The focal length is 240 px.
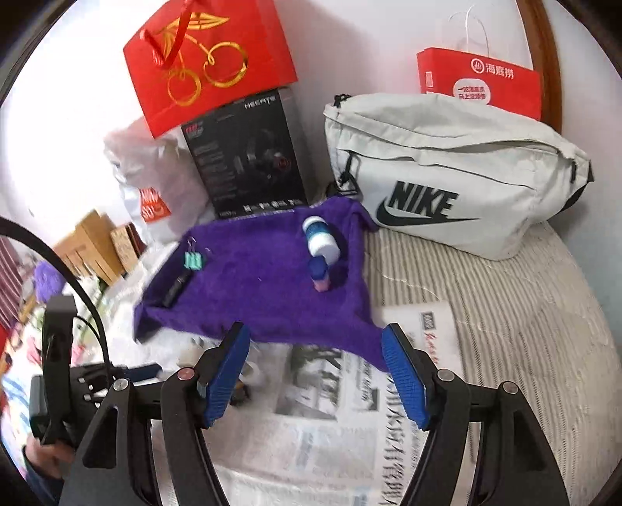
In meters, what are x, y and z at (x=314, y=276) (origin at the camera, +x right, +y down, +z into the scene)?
(-0.002, 0.012, 0.264)

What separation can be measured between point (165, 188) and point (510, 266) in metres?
0.590

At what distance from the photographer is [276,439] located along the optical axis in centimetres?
17.1

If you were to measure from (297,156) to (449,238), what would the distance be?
11.32 inches

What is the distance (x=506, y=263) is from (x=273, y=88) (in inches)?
17.03

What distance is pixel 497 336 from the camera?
0.190m

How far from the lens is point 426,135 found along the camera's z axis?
0.860 ft

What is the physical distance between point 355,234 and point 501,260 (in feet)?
0.696

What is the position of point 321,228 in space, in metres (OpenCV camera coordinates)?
(0.008, -0.050, 0.325)

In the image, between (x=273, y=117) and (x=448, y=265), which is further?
(x=273, y=117)

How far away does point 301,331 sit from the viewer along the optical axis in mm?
226

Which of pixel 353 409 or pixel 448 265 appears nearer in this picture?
pixel 353 409

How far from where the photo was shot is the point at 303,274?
1.033 feet

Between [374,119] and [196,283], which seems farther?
[196,283]

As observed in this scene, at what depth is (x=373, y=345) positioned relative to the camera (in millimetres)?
199

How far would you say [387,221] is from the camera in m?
0.328

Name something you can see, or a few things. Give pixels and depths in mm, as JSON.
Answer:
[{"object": "purple cloth", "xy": [264, 280], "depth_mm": 323}]

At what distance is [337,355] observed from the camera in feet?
0.741
